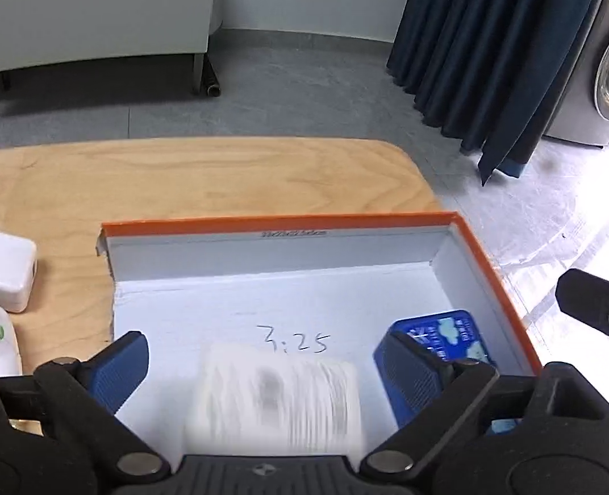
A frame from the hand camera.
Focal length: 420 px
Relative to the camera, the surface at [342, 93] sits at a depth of 132.5 centimetres.
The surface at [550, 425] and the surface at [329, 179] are 31.0 centimetres apart.
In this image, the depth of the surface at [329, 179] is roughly 36.0 centimetres.
